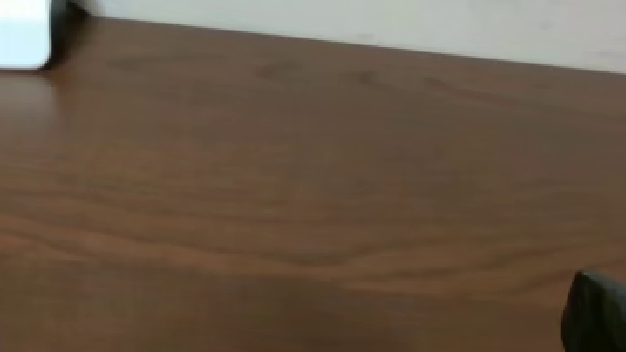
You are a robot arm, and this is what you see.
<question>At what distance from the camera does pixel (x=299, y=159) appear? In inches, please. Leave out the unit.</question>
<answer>16.5</answer>
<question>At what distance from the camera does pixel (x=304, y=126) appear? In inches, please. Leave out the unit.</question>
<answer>18.0</answer>
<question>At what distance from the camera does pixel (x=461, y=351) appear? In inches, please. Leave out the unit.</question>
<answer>12.0</answer>
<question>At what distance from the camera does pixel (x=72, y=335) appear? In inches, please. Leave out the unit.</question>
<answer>10.8</answer>
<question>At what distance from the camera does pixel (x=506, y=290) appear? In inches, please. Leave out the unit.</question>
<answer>13.6</answer>
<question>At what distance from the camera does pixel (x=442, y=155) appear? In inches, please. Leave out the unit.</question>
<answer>17.9</answer>
